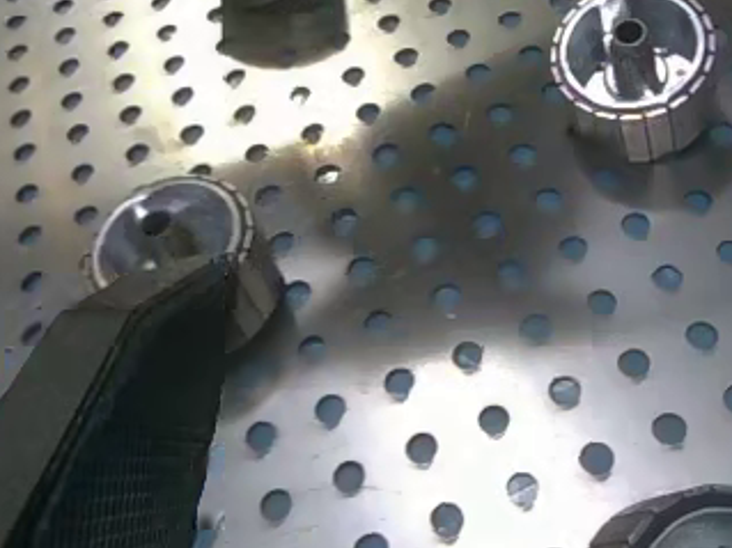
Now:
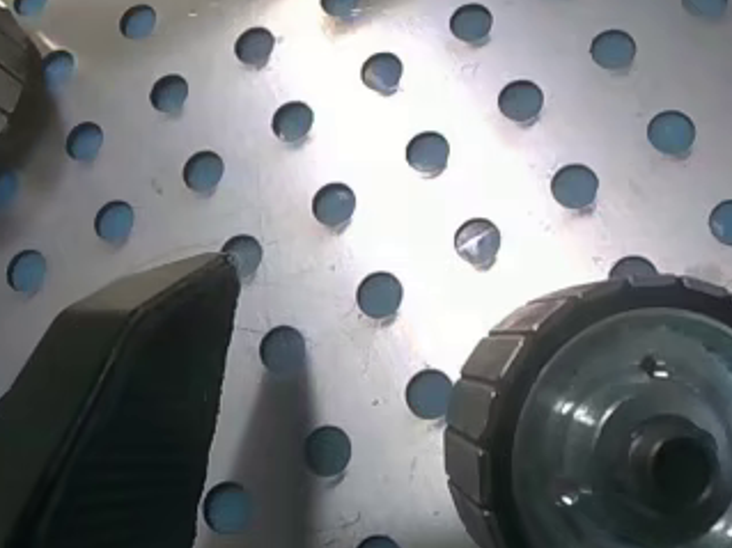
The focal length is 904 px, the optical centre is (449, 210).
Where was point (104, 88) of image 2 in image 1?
[330, 312]
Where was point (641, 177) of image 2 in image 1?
[717, 429]
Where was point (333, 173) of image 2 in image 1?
[495, 396]
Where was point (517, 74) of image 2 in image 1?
[632, 344]
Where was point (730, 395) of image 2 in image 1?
out of view
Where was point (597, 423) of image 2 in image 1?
out of view
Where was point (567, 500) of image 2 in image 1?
out of view
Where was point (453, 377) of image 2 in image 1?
out of view
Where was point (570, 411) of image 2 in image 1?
out of view
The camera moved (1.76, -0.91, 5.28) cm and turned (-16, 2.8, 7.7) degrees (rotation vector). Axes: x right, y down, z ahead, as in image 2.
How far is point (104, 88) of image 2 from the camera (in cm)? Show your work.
In image 1: (330, 312)
Lens distortion: small
Corrected for the turn = (330, 312) rotated by (16, -2.8, -7.7) degrees = (282, 77)
Parallax in x = 282 − 104 = 178 px
Pixels from centre = 282 − 449 = -167 px
Depth = (focal length × move right − pixels from centre × move ahead) / parallax = (904 × 1.76 − (-167) × 5.28) / 178 = (1591.04 − (-881.76)) / 178 = 2472.8 / 178 = 13.9 cm
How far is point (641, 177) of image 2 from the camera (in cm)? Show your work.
In image 1: (717, 429)
Lens distortion: small
Corrected for the turn = (717, 429) rotated by (16, -2.8, -7.7) degrees = (673, 139)
Parallax in y = 139 − 177 = -38 px
Pixels from centre = 139 − 210 = -71 px
Depth = (focal length × move down − pixels from centre × move ahead) / parallax = (904 × (-0.91) − (-71) × 5.28) / (-38) = (-822.64 − (-374.88)) / (-38) = -447.76 / (-38) = 11.8 cm
